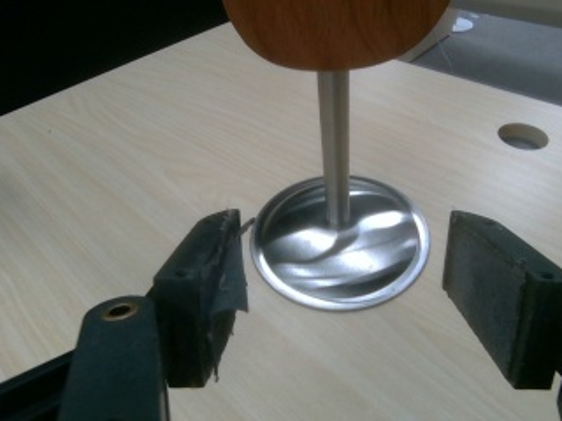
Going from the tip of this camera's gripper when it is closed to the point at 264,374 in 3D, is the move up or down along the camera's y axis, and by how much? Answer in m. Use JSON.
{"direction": "down", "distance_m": 0.099}

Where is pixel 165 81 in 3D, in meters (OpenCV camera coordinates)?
(-0.158, -0.179, 0.539)

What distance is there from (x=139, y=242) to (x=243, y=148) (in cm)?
14.8

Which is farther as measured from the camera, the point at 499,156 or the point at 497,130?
the point at 497,130

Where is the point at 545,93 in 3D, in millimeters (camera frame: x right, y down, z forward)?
(1273, -563, 1740)

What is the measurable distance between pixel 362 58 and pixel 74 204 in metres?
0.311

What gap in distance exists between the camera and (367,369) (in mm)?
240

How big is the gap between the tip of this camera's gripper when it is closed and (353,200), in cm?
23.1

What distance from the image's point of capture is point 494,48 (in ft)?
6.887

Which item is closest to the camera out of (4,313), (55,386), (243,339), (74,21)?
(55,386)

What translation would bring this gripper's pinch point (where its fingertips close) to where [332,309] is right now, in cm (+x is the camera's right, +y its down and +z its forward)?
(2.0, 6.4, 15.9)

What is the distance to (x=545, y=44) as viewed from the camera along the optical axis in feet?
6.816

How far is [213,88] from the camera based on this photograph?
0.514m

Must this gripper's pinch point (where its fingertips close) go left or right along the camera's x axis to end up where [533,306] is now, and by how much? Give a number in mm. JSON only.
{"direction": "right", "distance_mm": 29}

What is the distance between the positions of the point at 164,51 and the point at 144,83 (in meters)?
0.101

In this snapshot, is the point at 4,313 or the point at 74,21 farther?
the point at 74,21

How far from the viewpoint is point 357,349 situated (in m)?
0.250

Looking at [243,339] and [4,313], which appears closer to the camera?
[243,339]

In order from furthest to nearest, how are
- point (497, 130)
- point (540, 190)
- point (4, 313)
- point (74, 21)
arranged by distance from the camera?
point (74, 21)
point (497, 130)
point (540, 190)
point (4, 313)

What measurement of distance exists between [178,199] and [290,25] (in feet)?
0.733

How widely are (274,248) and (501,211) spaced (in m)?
0.198

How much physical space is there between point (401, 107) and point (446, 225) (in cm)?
18.5

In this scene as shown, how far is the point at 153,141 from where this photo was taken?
44.0cm

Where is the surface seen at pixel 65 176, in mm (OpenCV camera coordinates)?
(-223, -36, 412)

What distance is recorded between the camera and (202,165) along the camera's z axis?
1.318ft

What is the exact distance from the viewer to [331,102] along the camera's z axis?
24.3cm

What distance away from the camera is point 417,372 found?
235 millimetres
